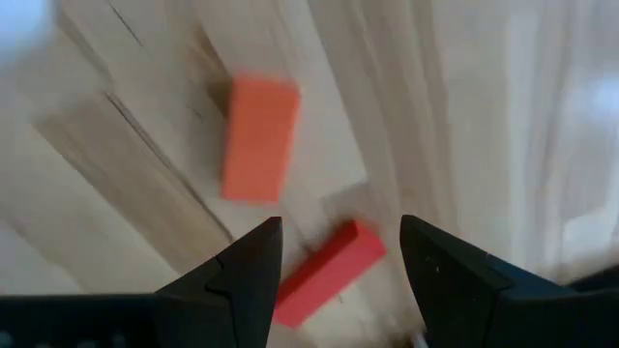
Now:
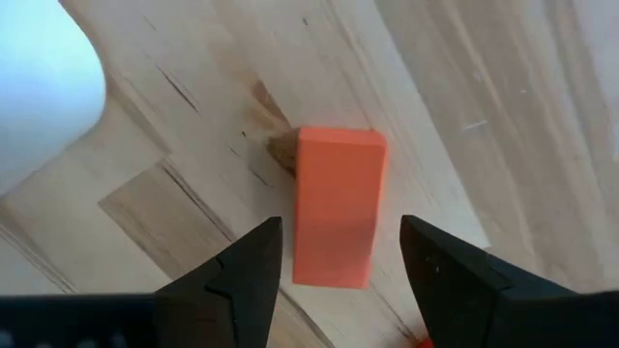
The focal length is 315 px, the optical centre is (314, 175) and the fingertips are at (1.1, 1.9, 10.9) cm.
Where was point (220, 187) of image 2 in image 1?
[159, 117]
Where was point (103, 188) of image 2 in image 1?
[37, 109]
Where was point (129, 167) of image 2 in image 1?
[68, 93]
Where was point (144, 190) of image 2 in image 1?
[85, 116]
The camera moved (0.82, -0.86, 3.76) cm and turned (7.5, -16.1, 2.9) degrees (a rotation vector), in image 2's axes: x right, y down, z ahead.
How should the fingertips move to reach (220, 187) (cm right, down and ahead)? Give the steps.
Match in image 1: (159, 117)
Lens distortion: small
With the camera's turn undone = (159, 117) rotated by (-7.5, 16.1, -2.9) degrees = (258, 167)
Shift in x = 258 - 220 = 38 px
Pixels from centre = 258 - 314 = -56 px
Depth = (focal length * move right - pixels from centre * move ahead) / shift = (315 * 0.82 - (-56) * 3.76) / 38 = (258.3 - (-210.56)) / 38 = 468.86 / 38 = 12.3 cm
Right of the camera = (x - centre x) * depth / focal length = (220 - 314) * 12.3 / 315 = -3.7 cm
Down from the camera = (y - centre y) * depth / focal length = (187 - 175) * 12.3 / 315 = 0.5 cm
From the fingertips = (right, down, depth) - fingertips = (-3.7, 0.5, 12.3) - (1.1, 1.9, 10.9) = (-4.8, -1.4, 1.4) cm
Would the fingertips close on that exact spot? no
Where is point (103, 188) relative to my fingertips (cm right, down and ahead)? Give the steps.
Match in image 1: (37, 109)
Lens distortion: small
With the camera's turn undone = (37, 109) rotated by (-7.5, 16.1, -2.9) degrees = (167, 168)
Shift in x = 167 - 103 = 64 px
Pixels from centre = 167 - 314 = -147 px
Depth = (focal length * move right - pixels from centre * move ahead) / shift = (315 * 0.82 - (-147) * 3.76) / 64 = (258.3 - (-552.72)) / 64 = 811.02 / 64 = 12.7 cm
Right of the camera ~ -8.7 cm
Down from the camera ~ 0.5 cm
From the fingertips = (right, down, depth) - fingertips = (-8.7, 0.5, 12.7) - (1.1, 1.9, 10.9) = (-9.8, -1.4, 1.8) cm
Would the fingertips close on that exact spot? no
